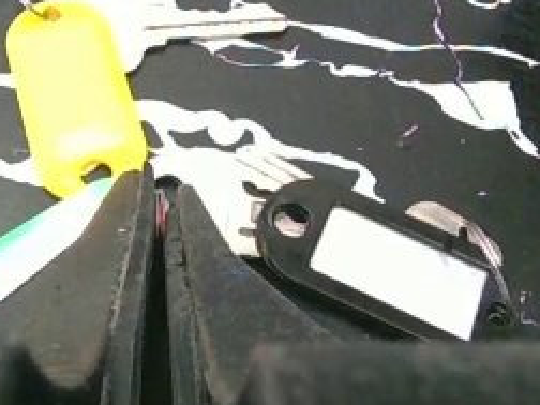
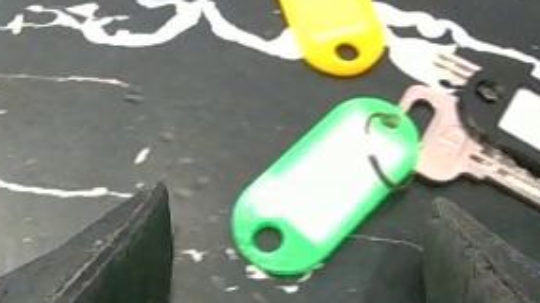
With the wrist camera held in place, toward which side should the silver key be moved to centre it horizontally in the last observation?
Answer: Left
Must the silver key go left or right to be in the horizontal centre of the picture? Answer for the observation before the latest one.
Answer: Right
